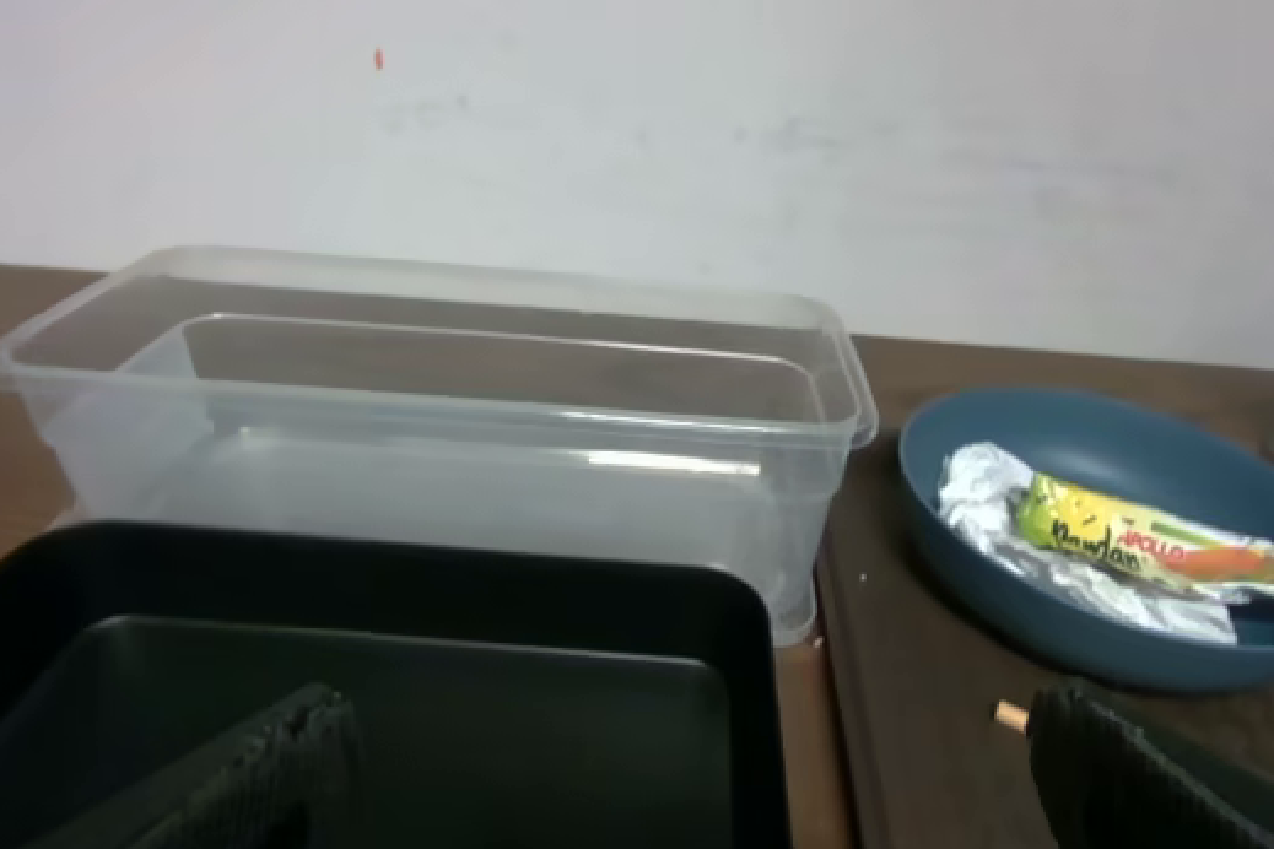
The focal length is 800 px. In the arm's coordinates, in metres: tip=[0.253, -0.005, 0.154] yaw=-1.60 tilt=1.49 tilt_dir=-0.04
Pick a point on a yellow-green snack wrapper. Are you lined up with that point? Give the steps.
Yellow-green snack wrapper: pixel (1152, 545)
Spot straight below the gripper: below the picture
Offset right in the picture ≈ 0.229 m
Offset up in the picture ≈ 0.224 m
Picture right, in the arm's axes = (cos(yaw), sin(yaw)) = (cos(-1.60), sin(-1.60)) = (-0.029, -1.000)
Picture up, in the arm's axes = (-sin(yaw), cos(yaw)) = (1.000, -0.029)
Move = offset right * picture right + offset up * picture up = 0.229 * (-0.029, -1.000) + 0.224 * (1.000, -0.029) = (0.217, -0.235) m
Goal = tip + move = (0.253, -0.005) + (0.217, -0.235) = (0.470, -0.240) m
Distance to move = sqrt(0.217^2 + (-0.235)^2) = 0.320 m
Lined up (within 0.02 m)? 0.320 >= 0.02, so no
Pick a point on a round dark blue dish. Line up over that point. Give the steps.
Round dark blue dish: pixel (1054, 617)
Spot straight below the gripper: below the picture
Offset right in the picture ≈ 0.154 m
Offset up in the picture ≈ 0.163 m
Picture right, in the arm's axes = (cos(yaw), sin(yaw)) = (cos(-1.60), sin(-1.60)) = (-0.029, -1.000)
Picture up, in the arm's axes = (-sin(yaw), cos(yaw)) = (1.000, -0.029)
Move = offset right * picture right + offset up * picture up = 0.154 * (-0.029, -1.000) + 0.163 * (1.000, -0.029) = (0.159, -0.159) m
Goal = tip + move = (0.253, -0.005) + (0.159, -0.159) = (0.412, -0.164) m
Distance to move = sqrt(0.159^2 + (-0.159)^2) = 0.225 m
Lined up before the move (within 0.02 m)? 0.225 >= 0.02, so no
